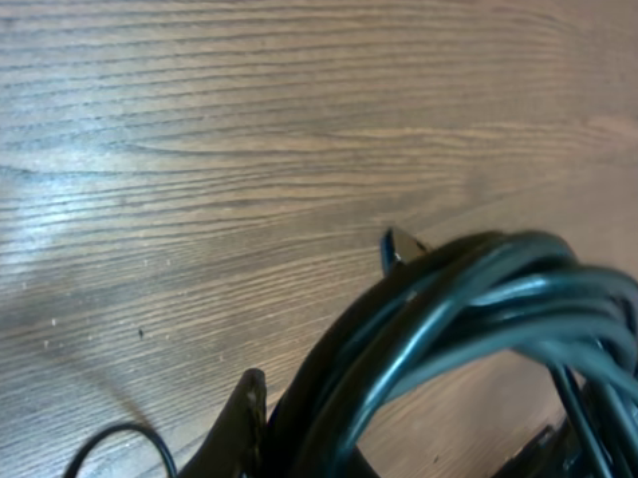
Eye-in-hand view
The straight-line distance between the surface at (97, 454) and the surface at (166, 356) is 6 cm.
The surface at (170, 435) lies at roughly 25 cm from the camera.
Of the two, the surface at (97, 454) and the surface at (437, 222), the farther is the surface at (437, 222).
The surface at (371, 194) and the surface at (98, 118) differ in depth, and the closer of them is the surface at (98, 118).
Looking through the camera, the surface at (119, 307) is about 23 cm away.
